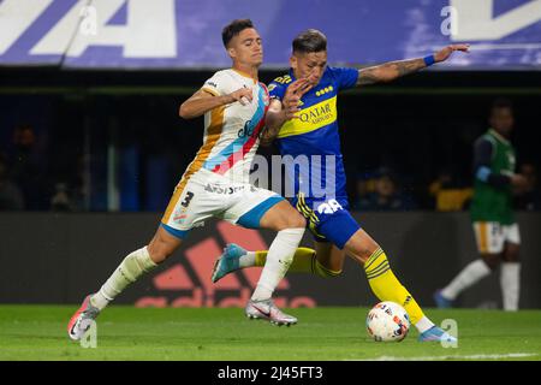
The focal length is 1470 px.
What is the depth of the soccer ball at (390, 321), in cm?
1006.2
